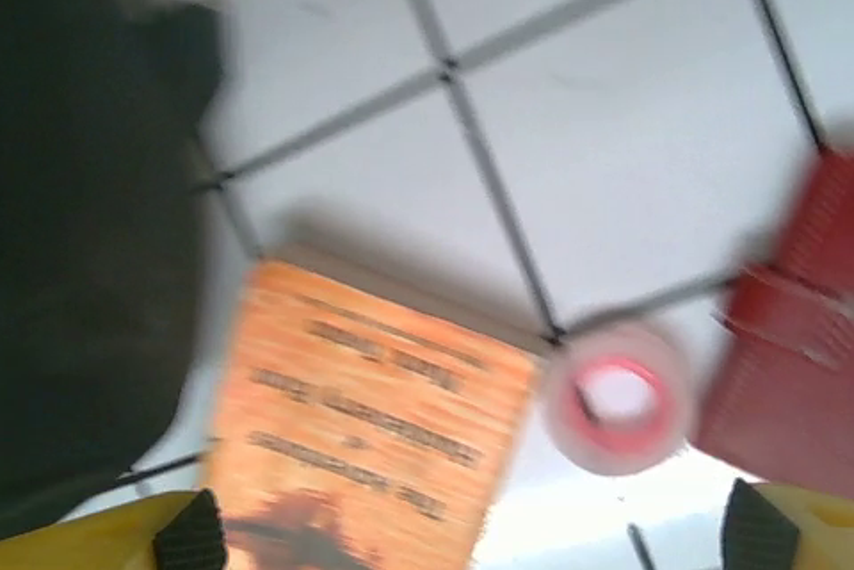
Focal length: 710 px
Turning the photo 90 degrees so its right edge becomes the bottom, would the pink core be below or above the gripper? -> below
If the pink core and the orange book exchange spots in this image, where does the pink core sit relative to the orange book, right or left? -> left
